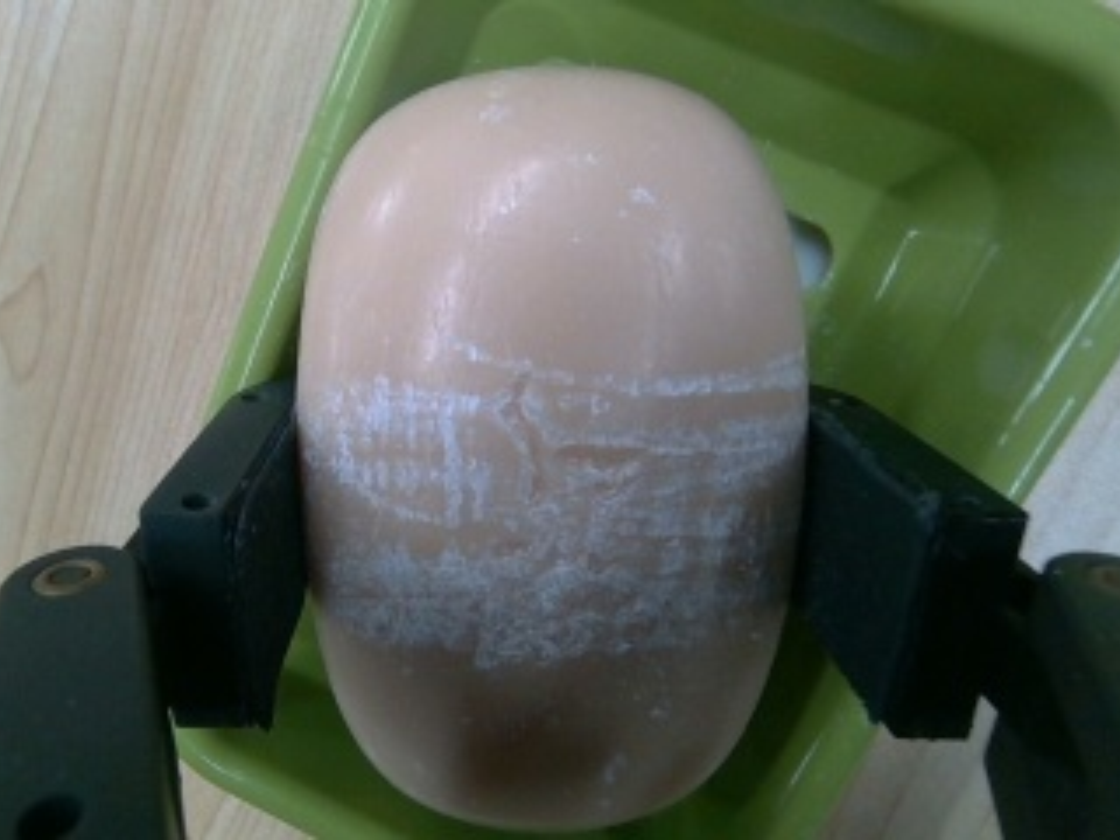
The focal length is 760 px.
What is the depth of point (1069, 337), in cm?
7.9
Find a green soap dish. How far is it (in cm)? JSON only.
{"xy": [974, 127], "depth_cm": 9.2}
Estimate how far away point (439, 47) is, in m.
0.091
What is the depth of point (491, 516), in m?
0.067
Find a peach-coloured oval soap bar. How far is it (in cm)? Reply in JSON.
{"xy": [551, 372], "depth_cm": 6.3}
